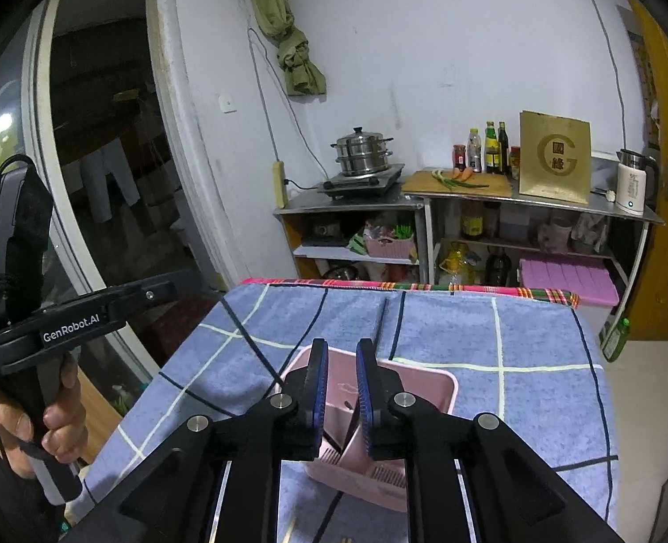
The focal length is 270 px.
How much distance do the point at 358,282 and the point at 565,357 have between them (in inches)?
17.05

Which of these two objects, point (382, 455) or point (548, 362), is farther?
point (548, 362)

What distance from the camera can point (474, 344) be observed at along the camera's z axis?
36.5 cm

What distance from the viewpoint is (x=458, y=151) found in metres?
1.178

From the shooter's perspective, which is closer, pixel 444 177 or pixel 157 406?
pixel 157 406

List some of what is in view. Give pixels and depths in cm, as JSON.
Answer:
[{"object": "holder", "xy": [448, 390], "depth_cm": 19.1}]

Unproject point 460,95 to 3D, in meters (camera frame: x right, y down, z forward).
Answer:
(0.621, -0.880, 1.037)

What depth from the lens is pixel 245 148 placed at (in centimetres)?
112.6

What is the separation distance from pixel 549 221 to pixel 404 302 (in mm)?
1177

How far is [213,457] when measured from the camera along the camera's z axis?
57 mm

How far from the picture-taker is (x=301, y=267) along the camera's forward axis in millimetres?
1562

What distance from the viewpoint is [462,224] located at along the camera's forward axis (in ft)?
4.125

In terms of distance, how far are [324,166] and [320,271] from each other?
26.18 inches

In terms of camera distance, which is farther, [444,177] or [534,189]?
[444,177]

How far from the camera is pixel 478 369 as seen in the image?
1.070 ft

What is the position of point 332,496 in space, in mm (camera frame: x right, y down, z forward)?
(-3, 249, 226)

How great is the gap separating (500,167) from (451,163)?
27.1cm

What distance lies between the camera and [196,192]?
1.062m
